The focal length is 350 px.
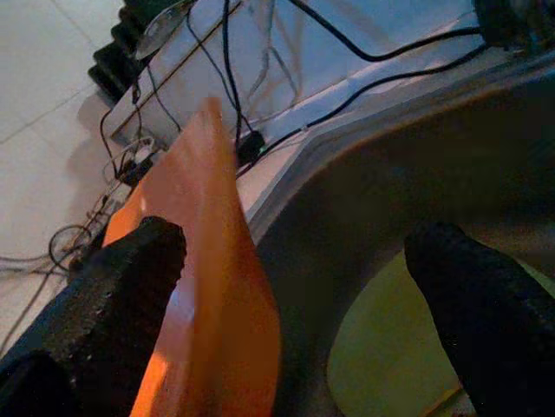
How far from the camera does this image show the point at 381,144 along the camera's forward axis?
36.8 cm

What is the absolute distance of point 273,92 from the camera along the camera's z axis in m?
0.54

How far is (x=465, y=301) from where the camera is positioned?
2.93 inches

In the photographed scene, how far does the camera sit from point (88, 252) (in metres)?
0.66

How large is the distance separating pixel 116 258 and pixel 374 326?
1.150 ft

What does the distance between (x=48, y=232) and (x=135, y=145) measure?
273mm

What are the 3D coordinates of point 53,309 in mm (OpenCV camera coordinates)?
(-40, 19, 61)

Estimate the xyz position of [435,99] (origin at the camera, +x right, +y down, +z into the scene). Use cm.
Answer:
(15.4, -9.9, 33.0)

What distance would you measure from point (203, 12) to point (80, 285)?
19.09 inches

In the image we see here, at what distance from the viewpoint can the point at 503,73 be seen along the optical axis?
28.3 cm

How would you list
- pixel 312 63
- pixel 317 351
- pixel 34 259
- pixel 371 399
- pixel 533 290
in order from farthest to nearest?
1. pixel 34 259
2. pixel 312 63
3. pixel 317 351
4. pixel 371 399
5. pixel 533 290

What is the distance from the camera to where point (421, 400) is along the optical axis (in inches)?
11.30

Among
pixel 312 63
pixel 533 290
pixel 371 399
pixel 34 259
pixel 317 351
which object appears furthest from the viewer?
pixel 34 259

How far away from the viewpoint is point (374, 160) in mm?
380

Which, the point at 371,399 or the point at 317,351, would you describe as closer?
the point at 371,399

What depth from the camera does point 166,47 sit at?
54.7cm

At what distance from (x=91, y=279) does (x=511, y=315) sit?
0.261 feet

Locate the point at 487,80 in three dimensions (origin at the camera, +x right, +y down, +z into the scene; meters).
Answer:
(0.182, -0.104, 0.292)

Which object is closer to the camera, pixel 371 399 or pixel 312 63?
pixel 371 399

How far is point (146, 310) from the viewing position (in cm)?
7.5

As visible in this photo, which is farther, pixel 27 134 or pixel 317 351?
pixel 27 134

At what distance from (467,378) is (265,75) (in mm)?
505

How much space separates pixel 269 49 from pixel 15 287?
2.298 ft
